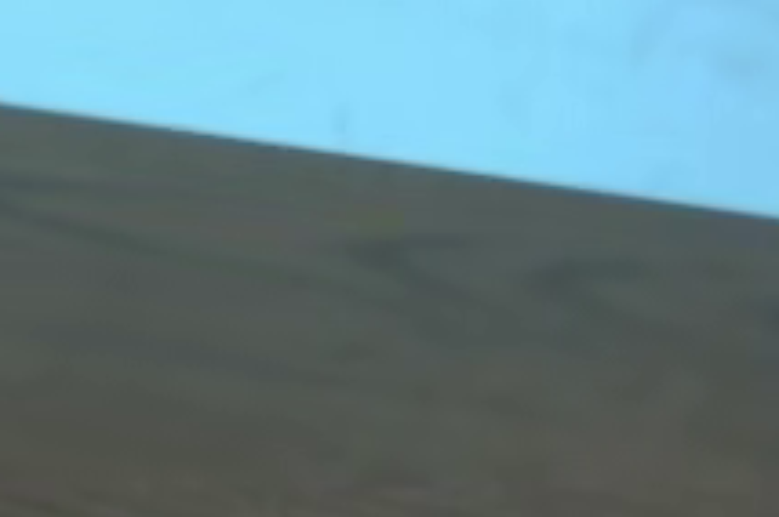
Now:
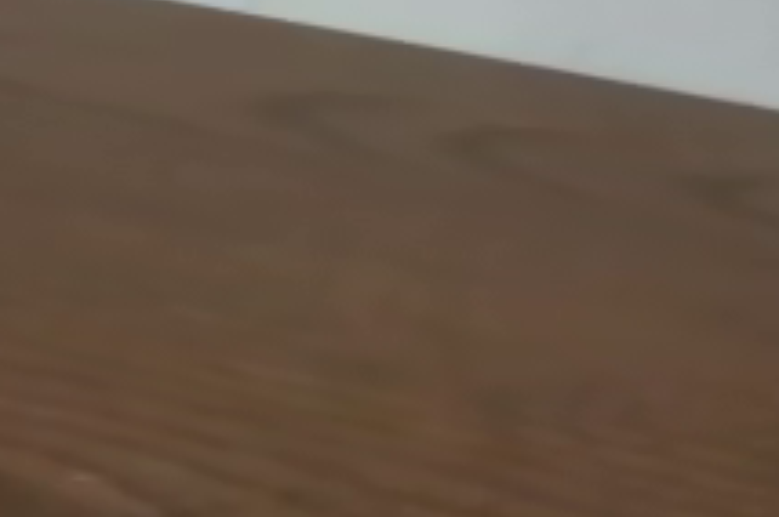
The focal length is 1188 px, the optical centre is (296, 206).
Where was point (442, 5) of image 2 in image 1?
[526, 140]
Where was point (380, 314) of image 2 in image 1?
[471, 466]
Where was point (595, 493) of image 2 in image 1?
out of view
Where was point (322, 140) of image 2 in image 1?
[412, 283]
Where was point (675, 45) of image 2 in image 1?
[759, 172]
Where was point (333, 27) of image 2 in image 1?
[421, 163]
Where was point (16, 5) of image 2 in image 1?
[121, 155]
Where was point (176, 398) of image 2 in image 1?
out of view
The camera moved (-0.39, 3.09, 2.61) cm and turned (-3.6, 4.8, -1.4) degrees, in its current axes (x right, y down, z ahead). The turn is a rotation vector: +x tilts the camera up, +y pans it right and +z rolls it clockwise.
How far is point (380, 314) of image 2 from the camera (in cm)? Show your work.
Match in image 1: (471, 466)
Lens distortion: small
Without the rotation = (471, 466) rotated by (3.6, -4.8, 1.4) degrees = (364, 390)
Shift in y = 390 − 314 = 76 px
Pixels from centre = 390 − 206 = 184 px
Depth = (focal length × move down − pixels from centre × move ahead) ÷ shift = (1188 × 3.09 − 184 × 2.61) ÷ 76 = (3670.92 − 480.24) ÷ 76 = 3190.68 ÷ 76 = 42.0 cm
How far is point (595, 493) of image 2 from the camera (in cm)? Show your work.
Match in image 1: out of view, so can't triangulate
Depth by eye ≈ 35.5 cm
